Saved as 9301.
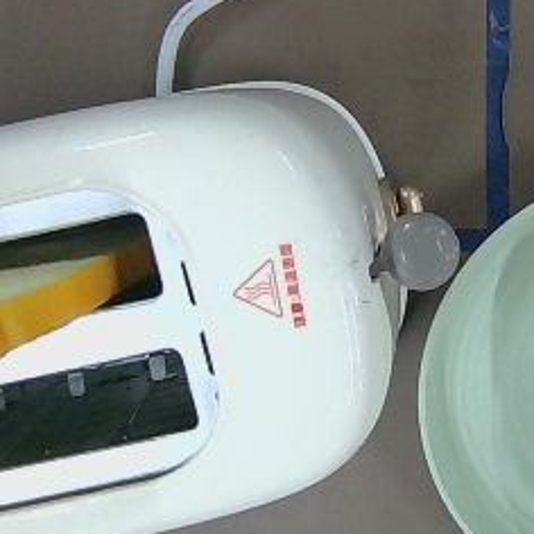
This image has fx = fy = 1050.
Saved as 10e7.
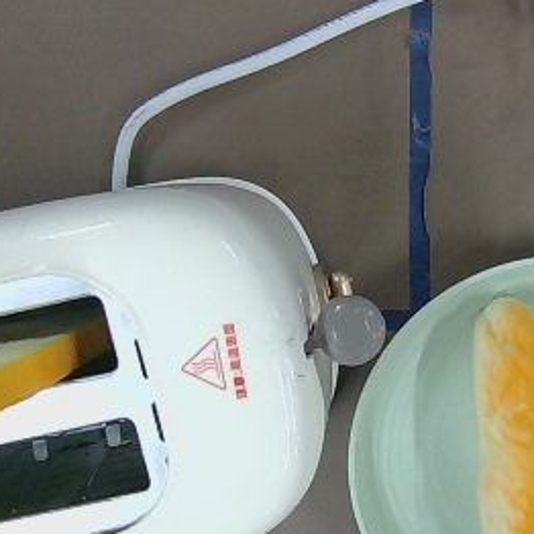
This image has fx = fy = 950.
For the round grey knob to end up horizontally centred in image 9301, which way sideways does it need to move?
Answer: Left.
